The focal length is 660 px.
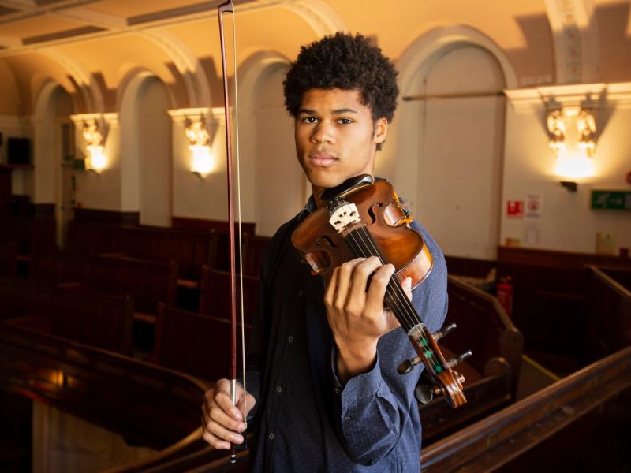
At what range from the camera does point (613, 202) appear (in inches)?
253

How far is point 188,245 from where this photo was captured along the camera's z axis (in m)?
8.43

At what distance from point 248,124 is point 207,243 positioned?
7.42 ft

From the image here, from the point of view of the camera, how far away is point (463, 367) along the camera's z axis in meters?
4.16

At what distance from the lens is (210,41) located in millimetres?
8918

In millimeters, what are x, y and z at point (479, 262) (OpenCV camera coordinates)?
(1825, 285, 7409)

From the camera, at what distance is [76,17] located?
7.99 m

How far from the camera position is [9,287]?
19.8 feet

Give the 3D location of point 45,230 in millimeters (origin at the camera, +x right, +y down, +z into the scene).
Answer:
(-4521, -99, 10917)

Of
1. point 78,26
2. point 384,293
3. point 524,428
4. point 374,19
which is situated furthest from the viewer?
point 78,26

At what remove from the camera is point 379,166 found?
792cm

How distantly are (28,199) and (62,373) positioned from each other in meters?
9.20

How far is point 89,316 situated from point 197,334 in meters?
1.36

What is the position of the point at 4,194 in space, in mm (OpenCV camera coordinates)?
(-5917, -803, 12379)

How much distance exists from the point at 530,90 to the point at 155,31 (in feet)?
16.6

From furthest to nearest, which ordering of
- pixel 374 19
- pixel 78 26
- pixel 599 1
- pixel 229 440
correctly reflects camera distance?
pixel 78 26, pixel 374 19, pixel 599 1, pixel 229 440

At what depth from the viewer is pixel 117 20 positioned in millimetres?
8450

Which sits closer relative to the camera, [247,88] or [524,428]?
[524,428]

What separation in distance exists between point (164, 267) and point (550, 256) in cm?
391

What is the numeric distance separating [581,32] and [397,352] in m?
5.94

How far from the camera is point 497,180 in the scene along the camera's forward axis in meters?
7.42

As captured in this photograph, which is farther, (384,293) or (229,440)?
(229,440)

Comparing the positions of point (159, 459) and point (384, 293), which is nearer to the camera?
point (384, 293)
